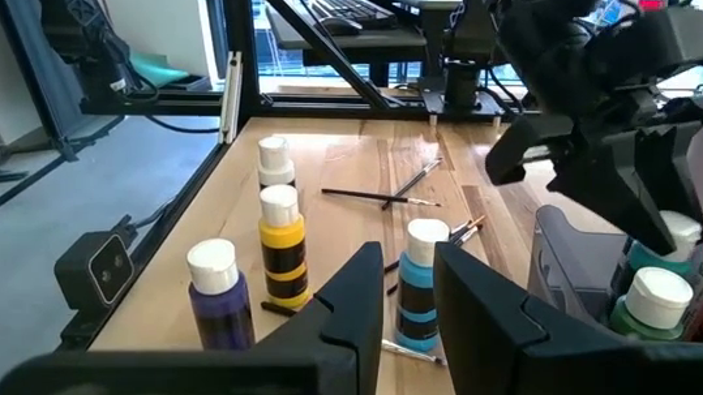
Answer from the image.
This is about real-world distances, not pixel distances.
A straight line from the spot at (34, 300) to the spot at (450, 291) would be 72 inches long.
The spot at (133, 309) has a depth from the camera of 14 inches.
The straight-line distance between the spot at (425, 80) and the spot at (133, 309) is 25 inches.
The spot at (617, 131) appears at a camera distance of 10 inches.
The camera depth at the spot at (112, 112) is 29 inches.
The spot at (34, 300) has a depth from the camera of 59 inches.
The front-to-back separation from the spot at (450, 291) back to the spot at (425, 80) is 28 inches.
